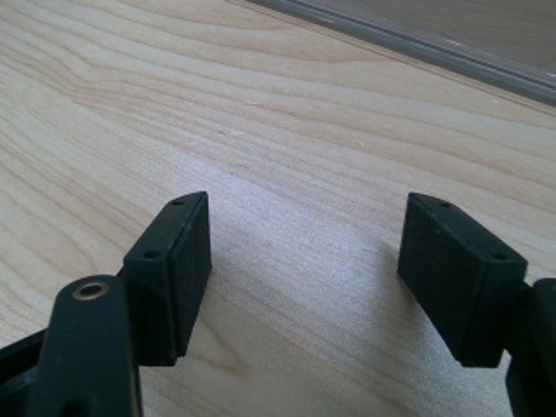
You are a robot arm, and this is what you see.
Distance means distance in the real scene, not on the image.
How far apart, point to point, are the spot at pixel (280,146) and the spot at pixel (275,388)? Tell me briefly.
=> The distance is about 0.076m.
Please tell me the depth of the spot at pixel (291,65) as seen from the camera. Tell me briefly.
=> Around 0.150m.
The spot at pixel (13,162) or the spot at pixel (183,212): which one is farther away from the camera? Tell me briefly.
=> Farther: the spot at pixel (13,162)
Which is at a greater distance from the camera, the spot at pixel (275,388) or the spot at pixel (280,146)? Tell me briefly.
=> The spot at pixel (280,146) is farther.
